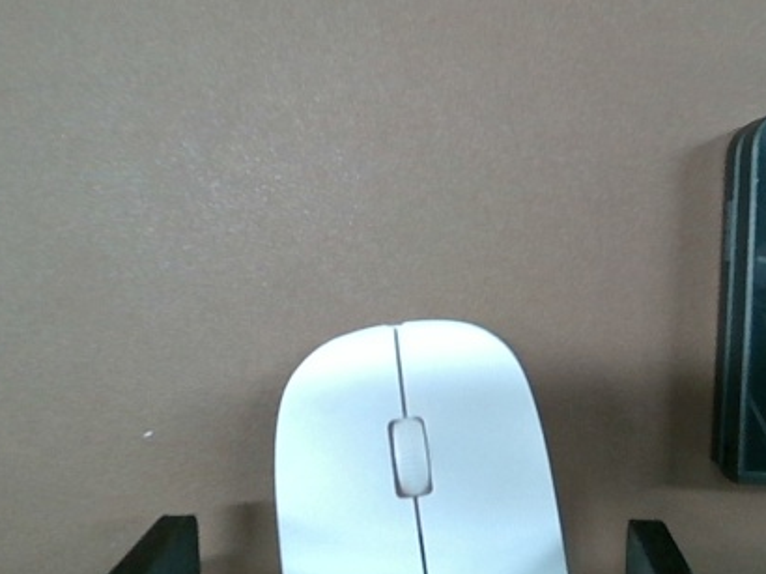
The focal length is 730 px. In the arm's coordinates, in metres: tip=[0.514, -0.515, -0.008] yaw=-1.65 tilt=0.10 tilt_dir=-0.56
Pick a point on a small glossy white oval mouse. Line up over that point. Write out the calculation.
Small glossy white oval mouse: at (423, 526)
Spot straight below the gripper: (414, 536)
Offset right in the image ≈ 0.002 m
Offset up in the image ≈ 0.009 m
Image right, in the arm's axes = (cos(yaw), sin(yaw)) = (cos(-1.65), sin(-1.65)) = (-0.079, -0.997)
Image up, in the arm's axes = (-sin(yaw), cos(yaw)) = (0.997, -0.079)
Move = offset right × image right + offset up × image up = 0.002 × (-0.079, -0.997) + 0.009 × (0.997, -0.079) = (0.009, -0.003) m
Target = tip + move = (0.514, -0.515) + (0.009, -0.003) = (0.523, -0.518) m
Length of the move = √(0.009² + (-0.003)²) = 0.009 m
Lined up to begin with (within 0.02 m)? 0.009 < 0.02, so yes
